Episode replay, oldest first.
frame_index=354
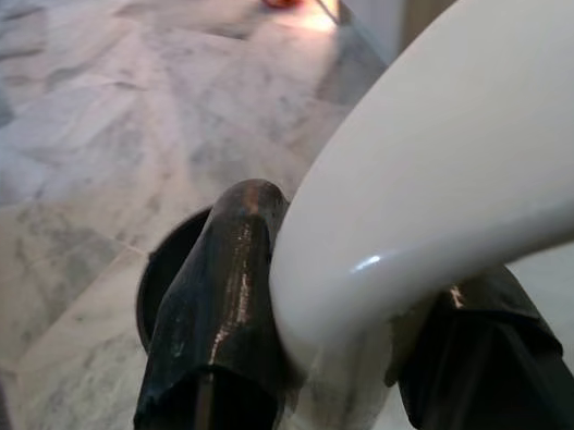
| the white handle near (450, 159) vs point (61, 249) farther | point (61, 249) |
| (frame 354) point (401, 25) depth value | 39.5in |
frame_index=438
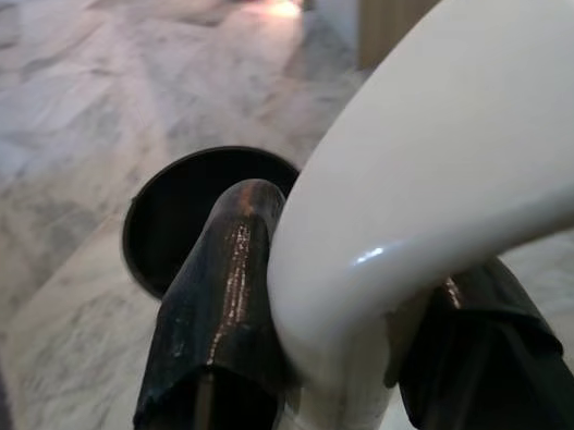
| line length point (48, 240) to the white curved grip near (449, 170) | 43.2in |
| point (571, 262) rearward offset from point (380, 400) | 31.3in |
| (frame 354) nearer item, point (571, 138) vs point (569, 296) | point (571, 138) |
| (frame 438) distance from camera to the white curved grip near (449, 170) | 2.5in |
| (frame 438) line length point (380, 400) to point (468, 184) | 1.6in |
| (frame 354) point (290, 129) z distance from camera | 44.5in |
